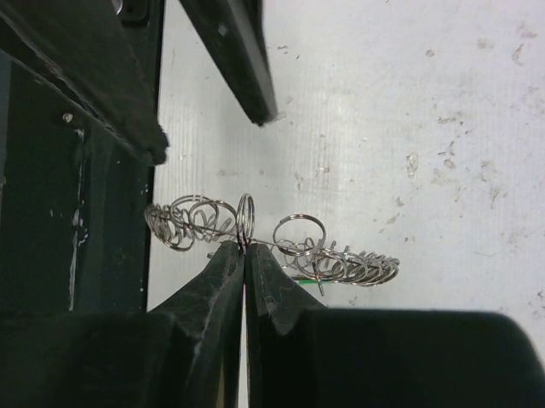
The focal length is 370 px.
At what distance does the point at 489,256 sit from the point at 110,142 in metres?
0.347

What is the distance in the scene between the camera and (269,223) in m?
0.324

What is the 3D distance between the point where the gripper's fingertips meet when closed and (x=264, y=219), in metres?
0.175

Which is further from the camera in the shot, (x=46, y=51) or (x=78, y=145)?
(x=78, y=145)

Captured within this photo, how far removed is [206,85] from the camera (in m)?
0.327

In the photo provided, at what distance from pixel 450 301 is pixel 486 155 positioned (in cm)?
13.2

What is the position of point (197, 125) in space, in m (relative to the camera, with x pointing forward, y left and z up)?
(0.326, 0.067, 0.070)

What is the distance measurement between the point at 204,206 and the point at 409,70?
0.217 meters

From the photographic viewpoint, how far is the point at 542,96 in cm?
33.6

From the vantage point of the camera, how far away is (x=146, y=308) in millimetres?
318

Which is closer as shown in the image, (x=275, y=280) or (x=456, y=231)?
(x=275, y=280)

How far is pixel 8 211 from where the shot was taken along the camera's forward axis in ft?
1.036

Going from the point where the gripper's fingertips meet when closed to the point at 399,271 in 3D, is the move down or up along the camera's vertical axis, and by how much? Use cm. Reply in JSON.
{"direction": "down", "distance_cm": 4.0}

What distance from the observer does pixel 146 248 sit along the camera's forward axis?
0.321 metres

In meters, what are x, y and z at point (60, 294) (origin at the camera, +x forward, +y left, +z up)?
(0.314, 0.188, -0.080)

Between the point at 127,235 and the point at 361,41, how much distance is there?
27.1 centimetres

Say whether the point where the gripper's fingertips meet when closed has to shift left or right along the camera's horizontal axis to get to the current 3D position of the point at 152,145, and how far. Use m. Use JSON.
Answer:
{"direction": "left", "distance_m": 0.026}

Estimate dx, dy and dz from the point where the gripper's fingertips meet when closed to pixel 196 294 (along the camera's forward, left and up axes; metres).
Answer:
(-0.060, 0.007, -0.004)

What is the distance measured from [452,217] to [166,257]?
0.826 ft

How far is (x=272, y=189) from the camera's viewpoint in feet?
1.068

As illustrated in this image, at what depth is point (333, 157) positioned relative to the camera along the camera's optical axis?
0.328 m

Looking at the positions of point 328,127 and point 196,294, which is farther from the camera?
point 328,127

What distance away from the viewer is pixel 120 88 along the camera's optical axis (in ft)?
0.317

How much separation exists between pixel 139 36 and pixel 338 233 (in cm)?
25.1

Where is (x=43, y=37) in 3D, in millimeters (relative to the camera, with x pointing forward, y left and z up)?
(81, 53, 38)
